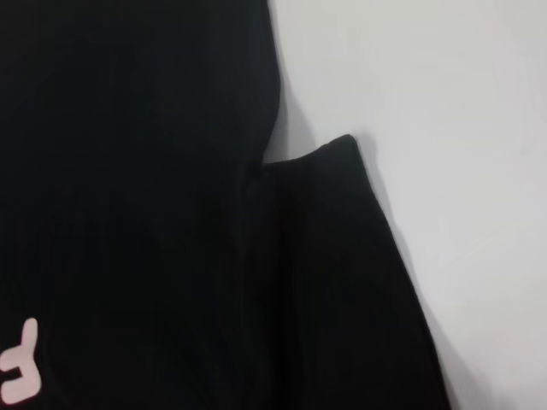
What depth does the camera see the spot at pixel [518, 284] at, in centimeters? Around 19.6 cm
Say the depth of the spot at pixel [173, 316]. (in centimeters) Around 27.0 cm
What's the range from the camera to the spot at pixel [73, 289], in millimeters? Around 311 mm
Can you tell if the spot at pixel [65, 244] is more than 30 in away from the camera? No
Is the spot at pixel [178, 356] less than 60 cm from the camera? Yes
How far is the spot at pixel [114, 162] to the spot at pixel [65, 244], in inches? Around 2.3 in
